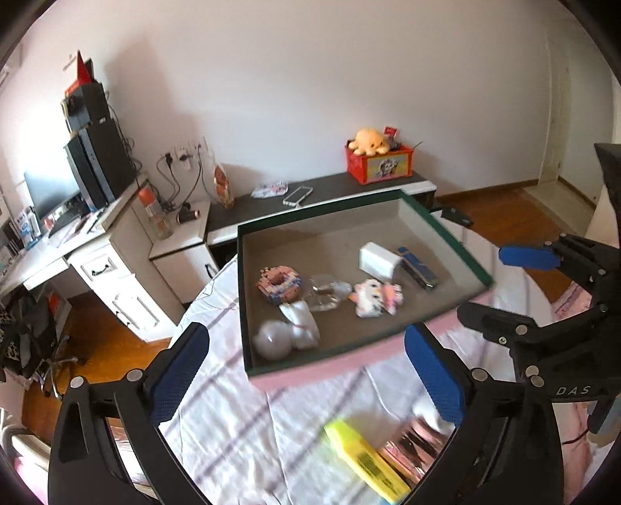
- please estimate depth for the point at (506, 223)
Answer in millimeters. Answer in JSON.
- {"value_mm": 1405}
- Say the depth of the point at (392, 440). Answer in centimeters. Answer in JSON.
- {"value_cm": 16.2}
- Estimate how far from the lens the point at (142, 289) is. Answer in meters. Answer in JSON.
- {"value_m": 0.849}
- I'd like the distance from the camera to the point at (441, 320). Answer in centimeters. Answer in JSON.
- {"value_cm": 20.9}
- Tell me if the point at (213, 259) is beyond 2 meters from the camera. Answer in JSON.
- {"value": false}
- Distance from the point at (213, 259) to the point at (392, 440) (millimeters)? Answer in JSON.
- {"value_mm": 1031}
